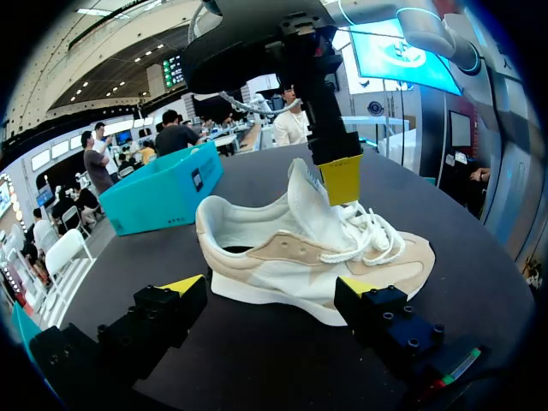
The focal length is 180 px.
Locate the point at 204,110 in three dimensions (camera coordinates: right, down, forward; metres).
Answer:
(-2.701, -3.945, 6.097)

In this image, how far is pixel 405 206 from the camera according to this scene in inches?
12.10

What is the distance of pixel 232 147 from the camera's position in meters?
2.224

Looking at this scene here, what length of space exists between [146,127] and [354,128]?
782.7 centimetres

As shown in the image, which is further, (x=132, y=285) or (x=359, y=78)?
(x=359, y=78)

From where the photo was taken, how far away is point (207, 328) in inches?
6.89

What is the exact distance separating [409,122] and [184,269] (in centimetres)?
314.3

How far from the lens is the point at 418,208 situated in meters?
0.293

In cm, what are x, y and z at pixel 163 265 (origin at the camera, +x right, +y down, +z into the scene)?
(-20.2, 10.4, 28.2)

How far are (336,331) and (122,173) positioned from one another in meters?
5.512

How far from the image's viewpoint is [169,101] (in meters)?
5.760

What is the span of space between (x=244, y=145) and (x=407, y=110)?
114.24 inches

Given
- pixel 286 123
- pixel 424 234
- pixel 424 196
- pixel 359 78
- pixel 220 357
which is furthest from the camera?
pixel 359 78

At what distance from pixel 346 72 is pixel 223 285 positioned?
5557 millimetres

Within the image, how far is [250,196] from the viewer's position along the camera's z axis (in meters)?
0.467

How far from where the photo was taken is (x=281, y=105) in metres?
3.088

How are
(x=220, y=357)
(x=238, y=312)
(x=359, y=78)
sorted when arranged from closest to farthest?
(x=220, y=357), (x=238, y=312), (x=359, y=78)

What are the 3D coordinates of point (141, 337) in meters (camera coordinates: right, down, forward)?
(-0.046, 0.045, 0.039)

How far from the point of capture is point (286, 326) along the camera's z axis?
0.555 feet

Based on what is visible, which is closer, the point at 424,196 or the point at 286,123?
the point at 424,196

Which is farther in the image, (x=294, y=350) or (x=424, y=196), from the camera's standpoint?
(x=424, y=196)

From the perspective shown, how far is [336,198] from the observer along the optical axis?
0.556 feet

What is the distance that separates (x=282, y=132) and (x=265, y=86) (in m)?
5.862
